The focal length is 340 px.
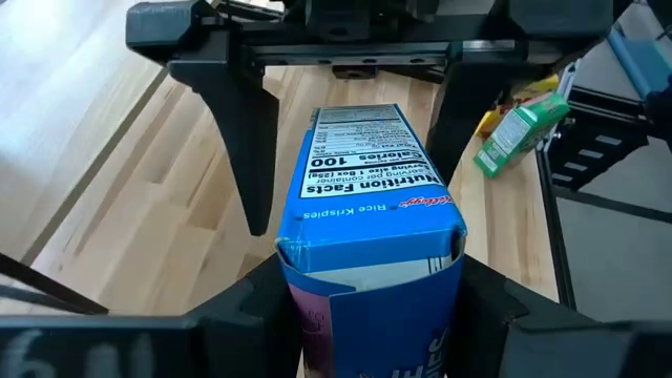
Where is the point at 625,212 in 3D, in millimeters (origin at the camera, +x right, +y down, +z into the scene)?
(1484, 106, 1739)

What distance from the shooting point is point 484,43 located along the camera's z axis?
0.125 metres

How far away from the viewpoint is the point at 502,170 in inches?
21.75

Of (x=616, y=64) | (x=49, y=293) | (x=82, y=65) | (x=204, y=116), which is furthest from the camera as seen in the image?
(x=616, y=64)

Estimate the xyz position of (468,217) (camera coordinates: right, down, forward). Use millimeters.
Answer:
(190, 37, 493)

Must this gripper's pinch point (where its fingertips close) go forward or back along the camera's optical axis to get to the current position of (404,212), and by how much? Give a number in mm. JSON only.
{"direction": "back", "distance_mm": 37}

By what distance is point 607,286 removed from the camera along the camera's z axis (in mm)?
1485

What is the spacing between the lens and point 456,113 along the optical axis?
0.436 feet

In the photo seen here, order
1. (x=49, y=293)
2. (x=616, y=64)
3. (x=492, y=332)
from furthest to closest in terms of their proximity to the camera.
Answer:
1. (x=616, y=64)
2. (x=49, y=293)
3. (x=492, y=332)

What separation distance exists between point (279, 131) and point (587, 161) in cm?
65.2

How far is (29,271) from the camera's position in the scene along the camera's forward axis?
0.247 meters

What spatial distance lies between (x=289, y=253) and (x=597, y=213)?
2114 millimetres

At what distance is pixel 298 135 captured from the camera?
20.87 inches

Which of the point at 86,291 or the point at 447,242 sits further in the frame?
the point at 86,291

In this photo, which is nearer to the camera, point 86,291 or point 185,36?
point 185,36

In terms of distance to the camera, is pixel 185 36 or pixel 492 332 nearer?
pixel 492 332

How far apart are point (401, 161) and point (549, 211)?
527 mm

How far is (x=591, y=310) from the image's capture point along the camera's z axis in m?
1.412

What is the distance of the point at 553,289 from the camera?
0.451 meters

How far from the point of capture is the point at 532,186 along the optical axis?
1.781 feet

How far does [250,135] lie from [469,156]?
0.481 metres

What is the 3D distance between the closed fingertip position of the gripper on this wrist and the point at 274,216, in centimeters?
35.5

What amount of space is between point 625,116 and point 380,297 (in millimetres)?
809

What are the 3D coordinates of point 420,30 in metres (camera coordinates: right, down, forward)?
(0.034, -0.066, 0.138)

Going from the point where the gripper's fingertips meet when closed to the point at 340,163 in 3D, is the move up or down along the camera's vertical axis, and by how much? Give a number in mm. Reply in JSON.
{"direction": "up", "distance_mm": 27}

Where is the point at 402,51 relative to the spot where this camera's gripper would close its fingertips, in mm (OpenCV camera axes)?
(17, -78, 33)

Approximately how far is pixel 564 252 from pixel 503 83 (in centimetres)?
46.5
